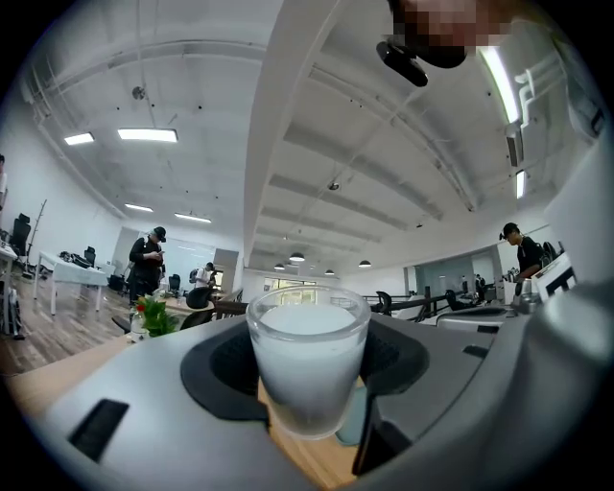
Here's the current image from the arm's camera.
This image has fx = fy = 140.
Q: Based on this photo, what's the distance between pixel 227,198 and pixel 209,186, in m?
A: 0.75 metres
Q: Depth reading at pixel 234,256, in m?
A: 5.52 metres
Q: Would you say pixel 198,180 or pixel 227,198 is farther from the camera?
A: pixel 227,198
